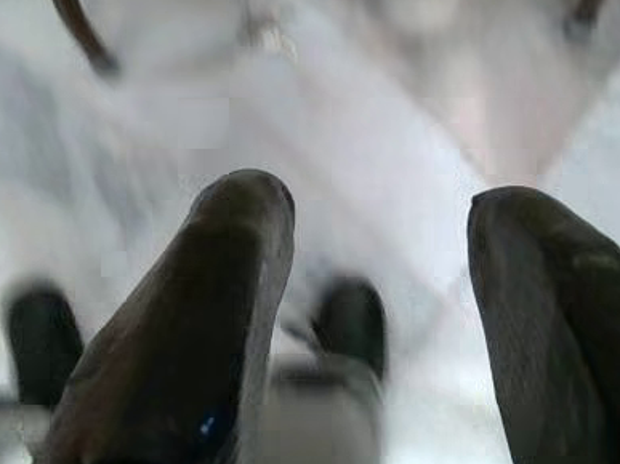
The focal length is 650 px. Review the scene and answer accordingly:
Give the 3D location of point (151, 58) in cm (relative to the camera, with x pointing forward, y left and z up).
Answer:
(64.7, 16.3, 17.8)

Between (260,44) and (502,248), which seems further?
(260,44)

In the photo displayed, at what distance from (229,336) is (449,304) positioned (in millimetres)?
586

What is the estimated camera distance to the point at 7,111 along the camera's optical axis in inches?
26.22

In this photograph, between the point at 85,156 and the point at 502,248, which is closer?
the point at 502,248

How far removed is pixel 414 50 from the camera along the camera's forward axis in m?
0.619

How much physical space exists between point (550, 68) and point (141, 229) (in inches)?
17.14

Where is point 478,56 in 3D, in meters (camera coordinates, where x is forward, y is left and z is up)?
(0.612, -0.164, 0.173)

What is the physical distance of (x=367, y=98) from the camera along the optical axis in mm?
626

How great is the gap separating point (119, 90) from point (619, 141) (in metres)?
0.498

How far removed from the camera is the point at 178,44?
0.643 metres

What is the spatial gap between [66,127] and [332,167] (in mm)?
277

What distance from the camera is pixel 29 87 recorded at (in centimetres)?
66.2

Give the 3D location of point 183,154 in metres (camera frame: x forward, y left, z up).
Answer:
(0.648, 0.128, 0.080)

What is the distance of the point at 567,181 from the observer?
0.607 metres

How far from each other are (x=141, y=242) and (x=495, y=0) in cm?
42.7

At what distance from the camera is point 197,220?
80 mm

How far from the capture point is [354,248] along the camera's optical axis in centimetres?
63.5

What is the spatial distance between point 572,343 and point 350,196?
1.872 feet

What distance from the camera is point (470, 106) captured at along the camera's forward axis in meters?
0.616
